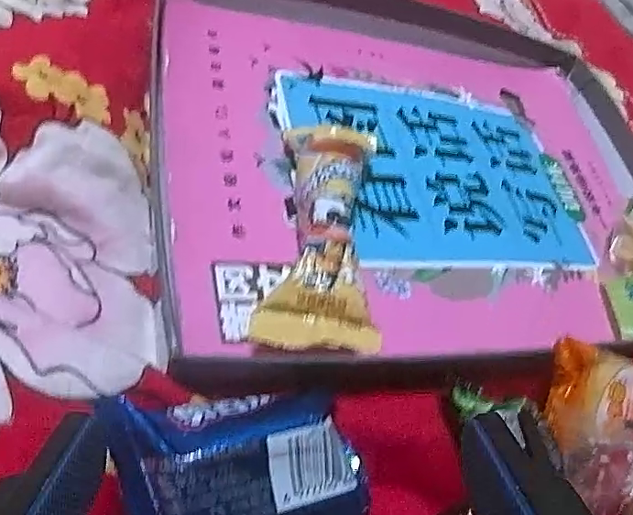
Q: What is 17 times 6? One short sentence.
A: 17 times 6 is 102.
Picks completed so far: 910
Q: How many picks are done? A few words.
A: 910 picks done
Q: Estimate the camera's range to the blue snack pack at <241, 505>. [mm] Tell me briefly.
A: Approximately 133 millimeters.
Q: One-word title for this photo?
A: Snacks
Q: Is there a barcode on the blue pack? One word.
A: Yes
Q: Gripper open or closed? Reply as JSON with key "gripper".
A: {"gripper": "open"}
